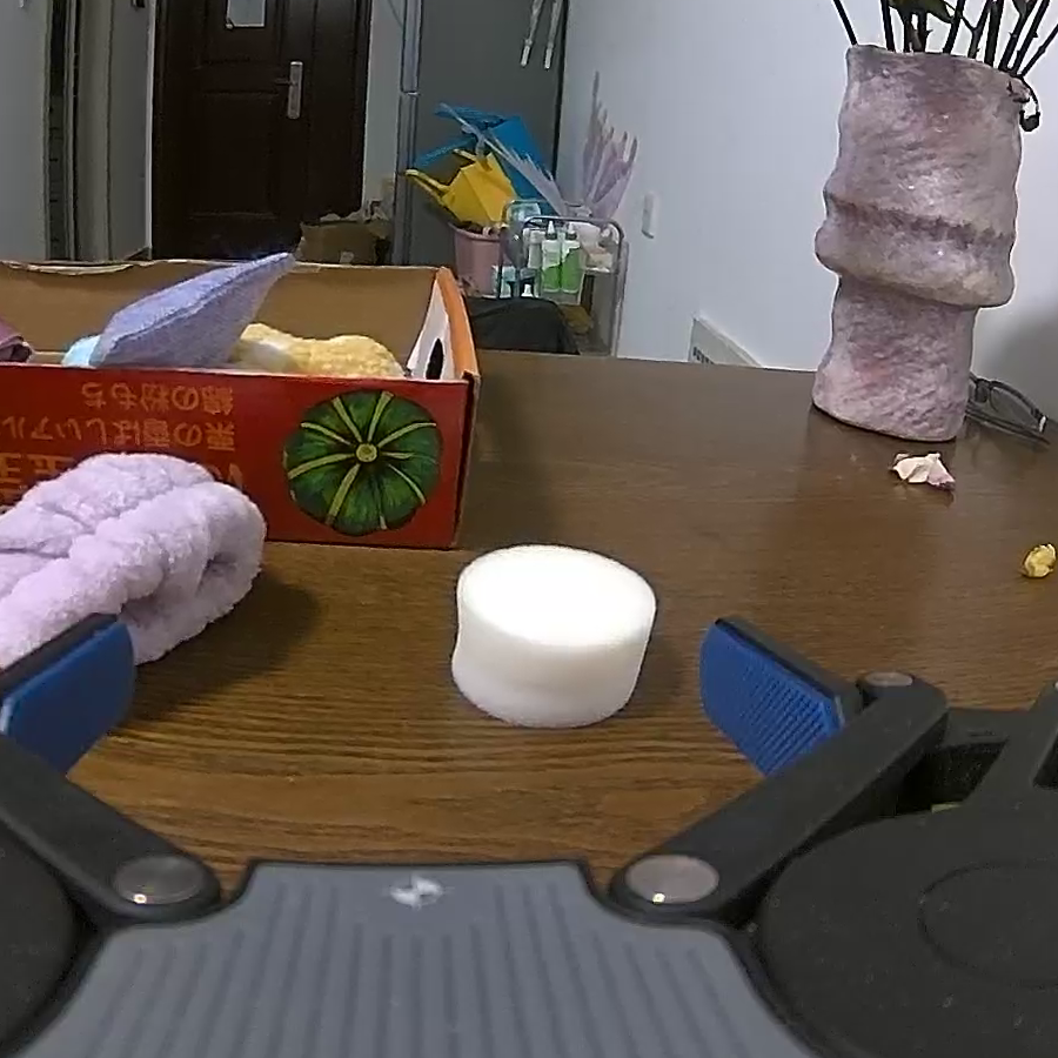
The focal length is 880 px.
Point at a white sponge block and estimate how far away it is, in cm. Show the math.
Location: (550, 622)
Opposite edges: (458, 630), (647, 643)
Size in the image = √((647 − 458)² + (643 − 630)²) = 189 px
True size ≈ 5.5 cm
Distance from the camera = focal length × true size / size in the image = 880 × 5.5 / 189 = 25.6 cm
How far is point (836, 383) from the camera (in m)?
0.520
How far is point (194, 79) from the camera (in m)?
4.420
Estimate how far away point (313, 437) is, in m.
0.321
